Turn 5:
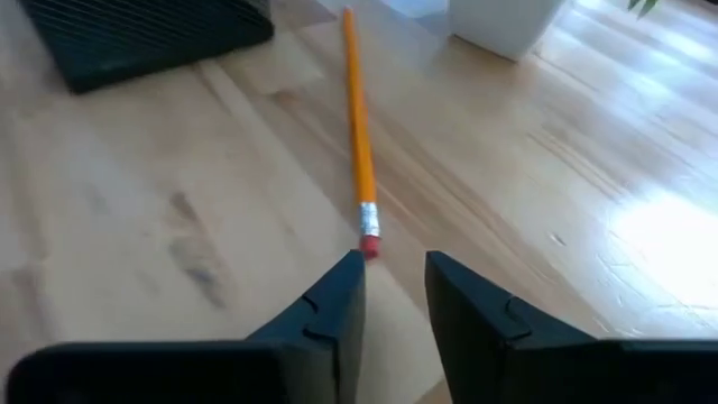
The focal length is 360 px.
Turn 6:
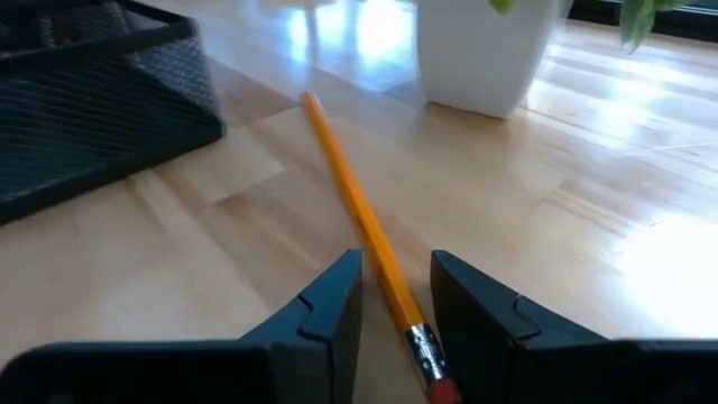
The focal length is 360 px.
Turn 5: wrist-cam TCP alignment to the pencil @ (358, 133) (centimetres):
left by 1.4, up by 2.8
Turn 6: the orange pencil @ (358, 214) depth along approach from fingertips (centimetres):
3.3
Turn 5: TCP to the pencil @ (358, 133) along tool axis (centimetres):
6.9
